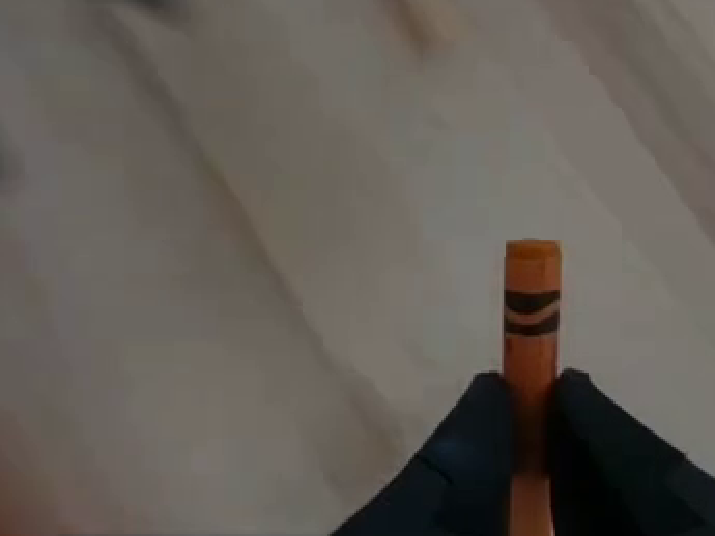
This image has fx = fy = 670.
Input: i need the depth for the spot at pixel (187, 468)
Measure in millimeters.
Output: 202 millimeters
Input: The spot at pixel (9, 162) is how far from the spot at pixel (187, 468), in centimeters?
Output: 11.1 centimeters
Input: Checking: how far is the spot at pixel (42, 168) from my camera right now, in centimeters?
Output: 22.6 centimeters
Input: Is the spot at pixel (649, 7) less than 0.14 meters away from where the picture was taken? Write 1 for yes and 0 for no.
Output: 0
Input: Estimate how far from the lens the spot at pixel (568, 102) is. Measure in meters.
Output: 0.198 meters
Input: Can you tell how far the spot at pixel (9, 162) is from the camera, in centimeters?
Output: 22.9 centimeters
